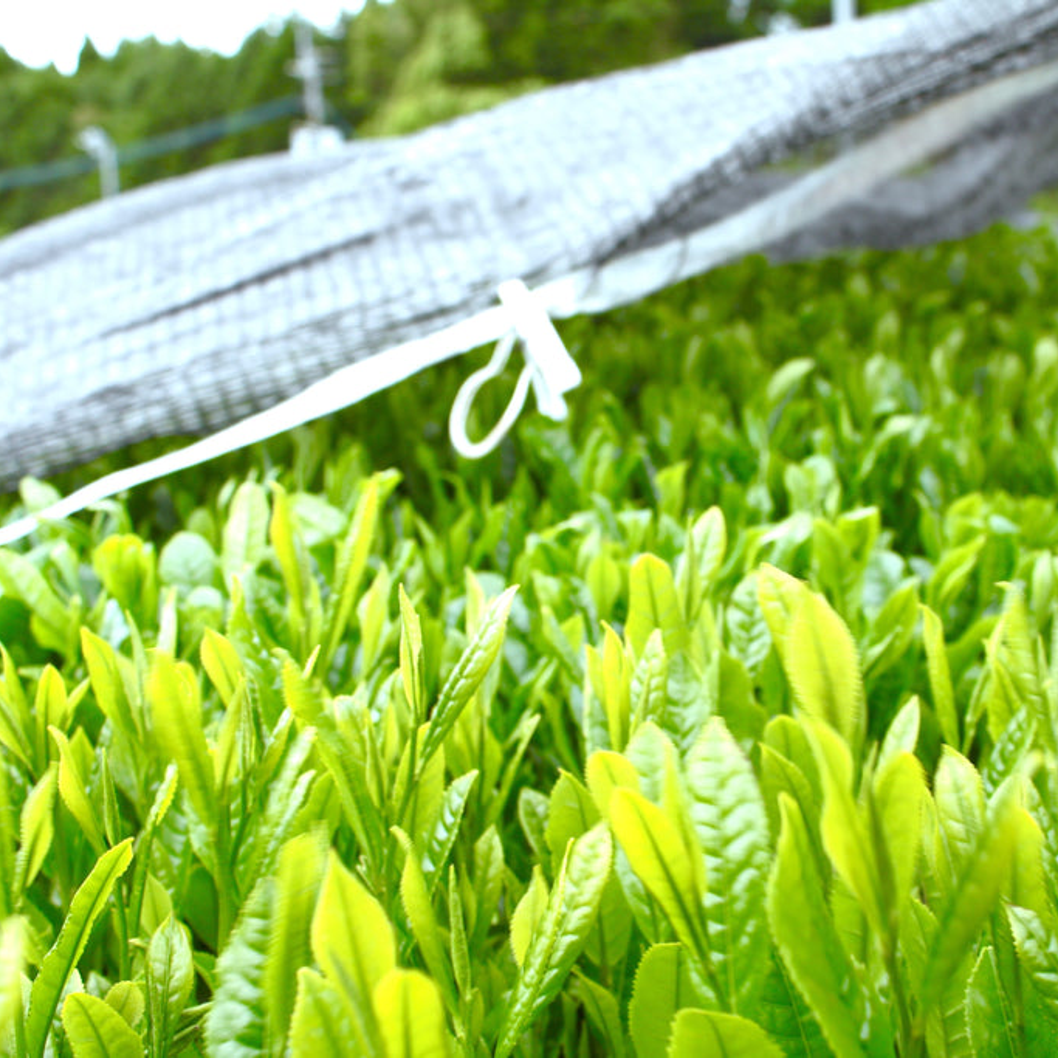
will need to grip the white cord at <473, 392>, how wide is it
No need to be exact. 3 centimetres
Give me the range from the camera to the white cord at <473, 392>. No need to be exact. 78 centimetres
